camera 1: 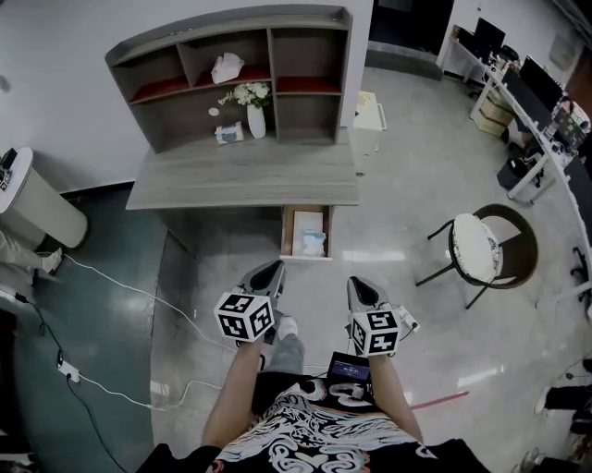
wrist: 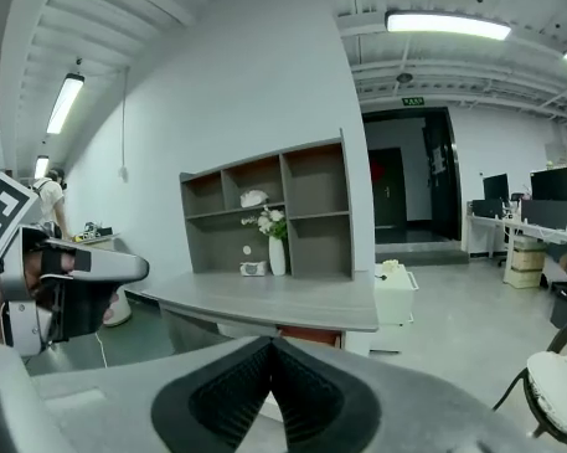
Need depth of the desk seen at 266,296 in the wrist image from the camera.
It's roughly 0.645 m from the lens.
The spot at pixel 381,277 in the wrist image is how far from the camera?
Its depth is about 1.103 m.
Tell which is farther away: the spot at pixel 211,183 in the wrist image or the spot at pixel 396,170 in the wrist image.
The spot at pixel 396,170 in the wrist image is the farther one.
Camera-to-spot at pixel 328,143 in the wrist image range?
About 0.690 m.
